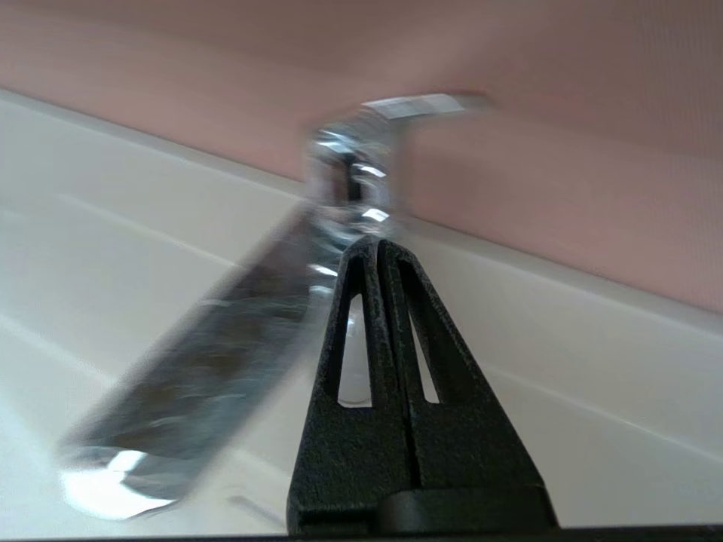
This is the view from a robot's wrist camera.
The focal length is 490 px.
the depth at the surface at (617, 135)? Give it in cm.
18.9 cm

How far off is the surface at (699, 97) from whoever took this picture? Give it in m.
0.171 m

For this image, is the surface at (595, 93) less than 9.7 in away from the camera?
yes

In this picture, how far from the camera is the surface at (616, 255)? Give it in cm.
21.8 cm

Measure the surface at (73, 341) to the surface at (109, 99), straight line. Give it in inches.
6.1 in

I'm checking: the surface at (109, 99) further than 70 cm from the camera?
no

